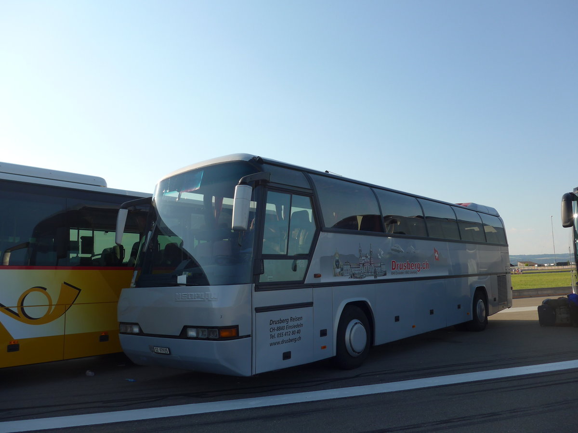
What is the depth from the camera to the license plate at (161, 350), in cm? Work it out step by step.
Edges: (152, 349), (170, 351)
Actual size across the view ≈ 24.8 cm
Size in pixels = sqrt((170 - 152)^2 + (351 - 349)^2) = 18 px
Focal length ≈ 480 px
Depth = focal length * actual size / size in pixels = 480 * 24.8 / 18 = 661.3 cm
